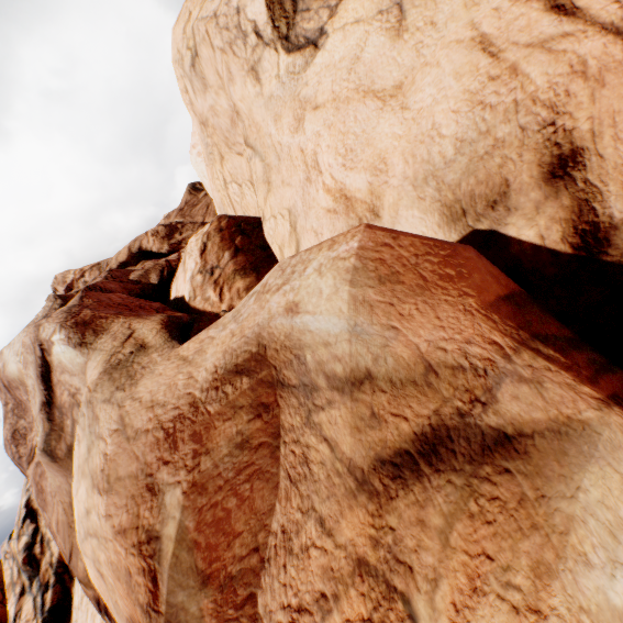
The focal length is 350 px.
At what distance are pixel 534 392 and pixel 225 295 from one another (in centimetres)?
657

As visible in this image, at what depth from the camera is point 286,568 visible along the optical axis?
3716 millimetres

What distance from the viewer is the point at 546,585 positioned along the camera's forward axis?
2803mm

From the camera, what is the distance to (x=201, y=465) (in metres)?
4.17

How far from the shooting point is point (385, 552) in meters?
3.36

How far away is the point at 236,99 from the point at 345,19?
3.37 metres

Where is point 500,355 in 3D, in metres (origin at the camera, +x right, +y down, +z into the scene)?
(1.69, 0.40, 3.18)

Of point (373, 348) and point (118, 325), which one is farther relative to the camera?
point (118, 325)

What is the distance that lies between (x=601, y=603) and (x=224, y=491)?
3.51 meters

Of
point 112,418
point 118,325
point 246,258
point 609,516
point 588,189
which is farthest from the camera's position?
point 246,258

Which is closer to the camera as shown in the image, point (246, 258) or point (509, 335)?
point (509, 335)

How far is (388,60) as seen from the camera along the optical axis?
592cm

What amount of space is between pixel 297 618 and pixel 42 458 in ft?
22.5

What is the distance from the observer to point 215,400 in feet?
14.2

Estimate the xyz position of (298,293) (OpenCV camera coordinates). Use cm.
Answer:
(-15, -19, 393)

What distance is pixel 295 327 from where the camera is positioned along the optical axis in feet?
12.7

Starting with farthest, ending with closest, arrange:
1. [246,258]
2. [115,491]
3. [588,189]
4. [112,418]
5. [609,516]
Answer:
[246,258], [112,418], [115,491], [588,189], [609,516]

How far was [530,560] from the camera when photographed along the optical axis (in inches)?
115

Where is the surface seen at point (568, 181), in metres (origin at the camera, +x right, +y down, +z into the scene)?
(2.66, -1.34, 3.70)

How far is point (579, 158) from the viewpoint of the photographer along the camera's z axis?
3661mm

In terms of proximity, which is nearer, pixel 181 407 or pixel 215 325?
pixel 181 407

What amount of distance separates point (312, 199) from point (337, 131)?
3.93 ft

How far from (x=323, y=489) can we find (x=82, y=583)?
22.0 ft
